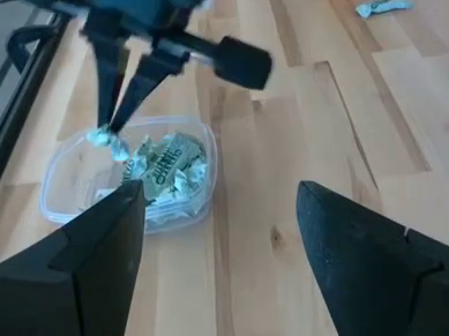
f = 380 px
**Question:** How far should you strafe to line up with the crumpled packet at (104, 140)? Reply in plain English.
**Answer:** 7.2 centimetres to the left, more or less.

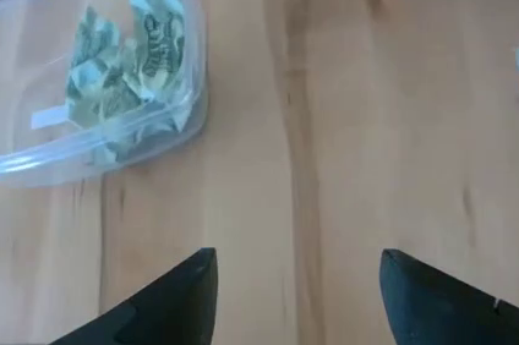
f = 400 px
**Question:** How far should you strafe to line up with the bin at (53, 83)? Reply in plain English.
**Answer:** 13.9 centimetres to the left, more or less.

